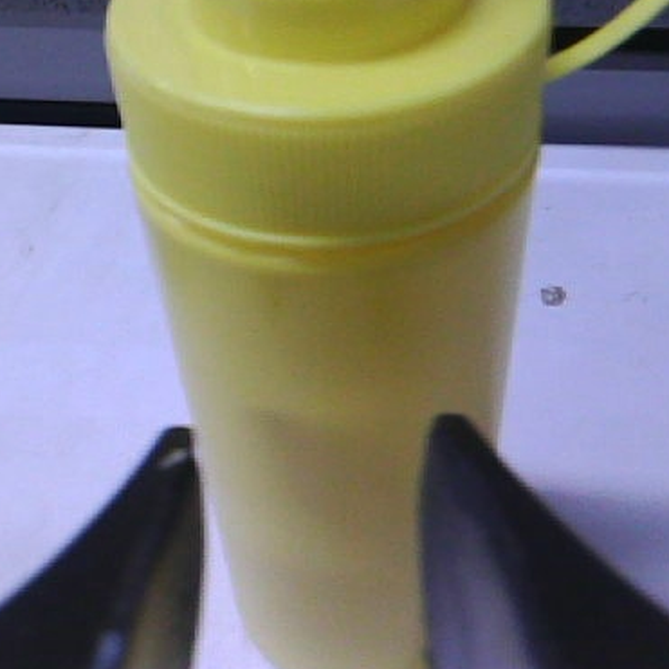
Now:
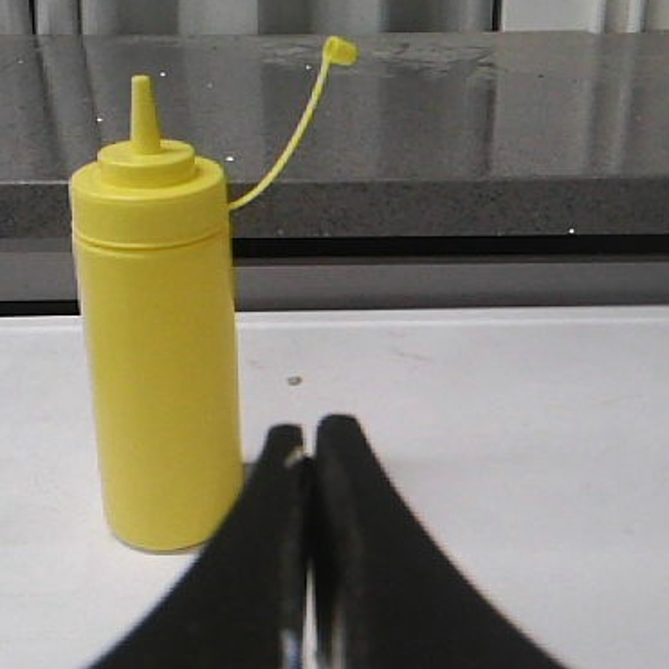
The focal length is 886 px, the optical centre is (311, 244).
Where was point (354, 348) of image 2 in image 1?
[654, 229]
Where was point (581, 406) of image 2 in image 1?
out of view
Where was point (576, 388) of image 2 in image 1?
out of view
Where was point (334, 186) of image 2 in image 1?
out of view
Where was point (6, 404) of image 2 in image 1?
[91, 303]
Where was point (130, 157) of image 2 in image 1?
out of view
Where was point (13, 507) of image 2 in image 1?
hidden
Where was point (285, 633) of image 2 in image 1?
on the gripper
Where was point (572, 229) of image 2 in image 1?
out of view
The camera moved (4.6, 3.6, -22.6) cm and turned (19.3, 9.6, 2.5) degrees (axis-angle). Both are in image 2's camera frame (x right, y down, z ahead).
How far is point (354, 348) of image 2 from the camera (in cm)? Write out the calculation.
Same point in image 1: (654, 229)
Lens distortion: small
Without the rotation = (654, 229) rotated by (-19.3, -9.6, -2.5) degrees = (509, 519)
Parallax in y = 519 - 348 = 171 px
Pixels from centre = 519 - 244 = 275 px
Depth = (focal length * move down - pixels from centre * move ahead) / parallax = (886 * 3.6 - 275 * (-22.6)) / 171 = (3189.6 - (-6215)) / 171 = 9404.6 / 171 = 55.0 cm
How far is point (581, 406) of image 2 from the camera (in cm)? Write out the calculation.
Same point in image 1: out of view, so can't triangulate
Depth: about 48.9 cm
